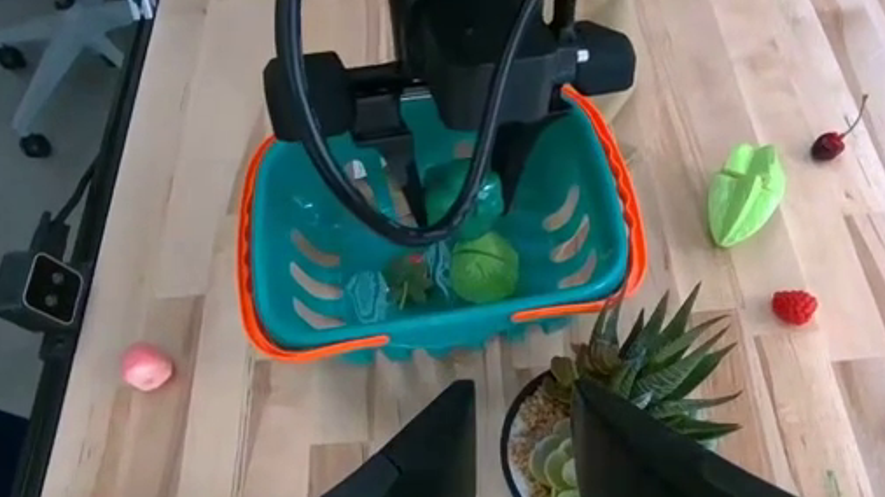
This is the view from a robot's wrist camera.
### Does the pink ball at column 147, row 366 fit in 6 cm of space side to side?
Yes

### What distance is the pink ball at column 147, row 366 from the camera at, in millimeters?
383 mm

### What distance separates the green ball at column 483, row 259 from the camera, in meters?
0.377 m

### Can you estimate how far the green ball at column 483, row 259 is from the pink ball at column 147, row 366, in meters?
0.239 m

